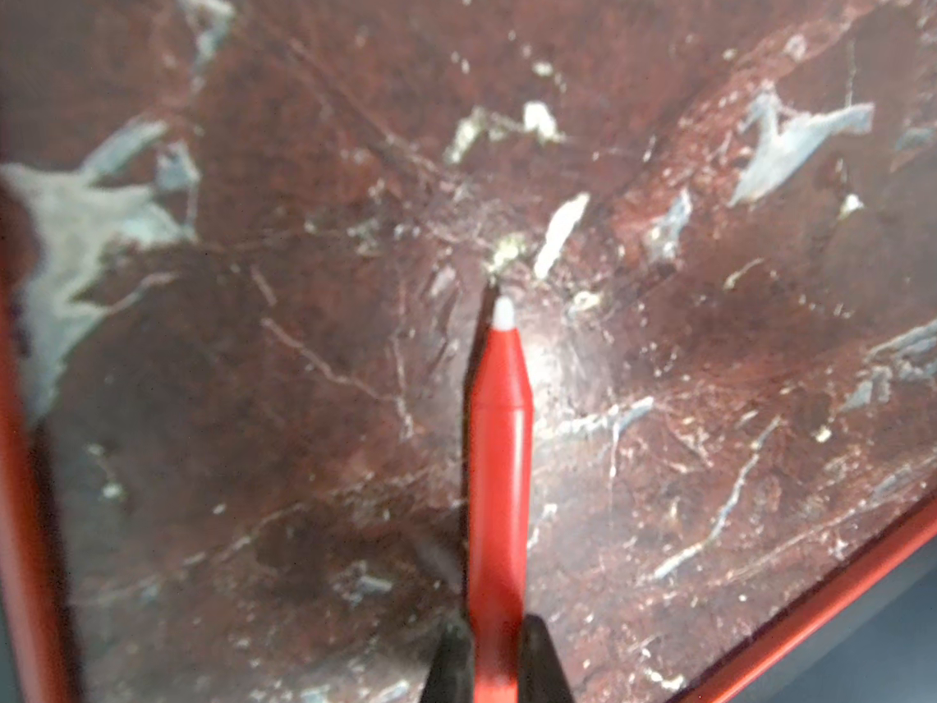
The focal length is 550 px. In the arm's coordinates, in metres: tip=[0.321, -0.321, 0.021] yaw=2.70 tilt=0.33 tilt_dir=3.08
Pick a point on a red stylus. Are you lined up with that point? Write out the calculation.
Red stylus: at (502, 393)
Where the gripper would land: (489, 625)
Offset right in the picture ≈ 0.001 m
Offset up in the picture ≈ 0.045 m
Picture right, in the arm's axes = (cos(yaw), sin(yaw)) = (cos(2.70), sin(2.70)) = (-0.904, 0.427)
Picture up, in the arm's axes = (-sin(yaw), cos(yaw)) = (-0.427, -0.904)
Move = offset right × picture right + offset up × picture up = 0.001 × (-0.904, 0.427) + 0.045 × (-0.427, -0.904) = (-0.020, -0.040) m
Goal = tip + move = (0.321, -0.321) + (-0.020, -0.040) = (0.301, -0.361) m
Length of the move = √((-0.020)² + (-0.040)²) = 0.045 m
Lined up (within 0.02 m)? 0.045 ≥ 0.02, so no
